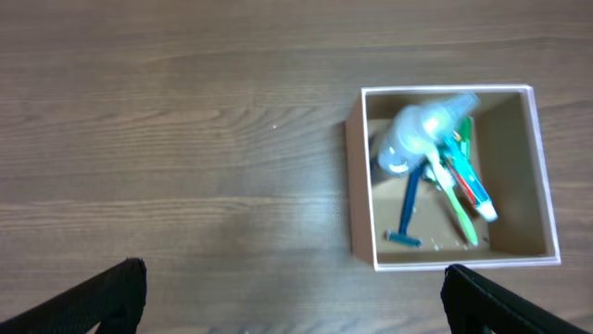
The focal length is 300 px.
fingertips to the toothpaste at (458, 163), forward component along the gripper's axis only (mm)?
260 millimetres
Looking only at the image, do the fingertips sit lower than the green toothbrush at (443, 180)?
yes
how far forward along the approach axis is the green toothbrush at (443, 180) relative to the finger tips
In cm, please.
26.1 centimetres
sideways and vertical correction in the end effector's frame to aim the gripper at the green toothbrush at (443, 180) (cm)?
18.3 centimetres right, 10.8 centimetres down
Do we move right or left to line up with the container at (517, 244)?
right
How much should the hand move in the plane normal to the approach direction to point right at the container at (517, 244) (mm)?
257 millimetres right, 161 millimetres down
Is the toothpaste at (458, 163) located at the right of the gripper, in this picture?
yes
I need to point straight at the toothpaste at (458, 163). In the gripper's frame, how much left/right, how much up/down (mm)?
195 millimetres right, 84 millimetres down
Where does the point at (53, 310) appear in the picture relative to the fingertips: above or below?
below
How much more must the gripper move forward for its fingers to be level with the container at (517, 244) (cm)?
20.3 centimetres
